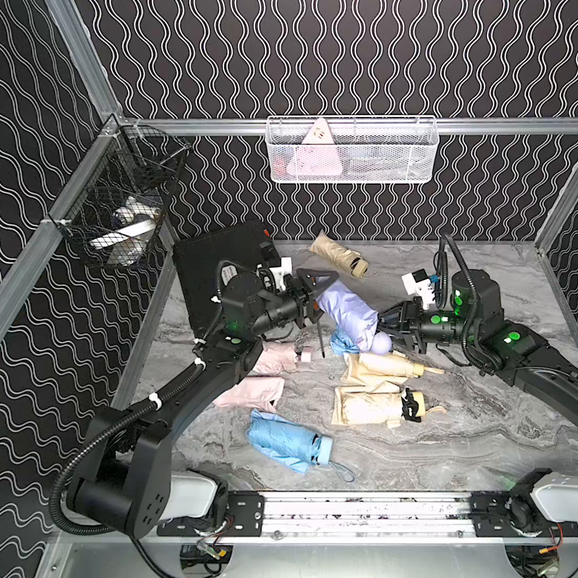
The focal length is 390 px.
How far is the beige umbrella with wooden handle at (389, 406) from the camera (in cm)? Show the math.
True size ≈ 9.3 cm
Edges: (389, 385), (389, 428)
Size in the image = 428 − 385 = 43 px
Depth = focal length × true size / size in the image = 390 × 9.3 / 43 = 84.3 cm
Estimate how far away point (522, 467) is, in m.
0.821
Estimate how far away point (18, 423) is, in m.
0.663
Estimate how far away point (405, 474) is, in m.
0.808
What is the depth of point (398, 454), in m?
0.835
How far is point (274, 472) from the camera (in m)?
0.812
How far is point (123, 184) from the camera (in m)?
1.018
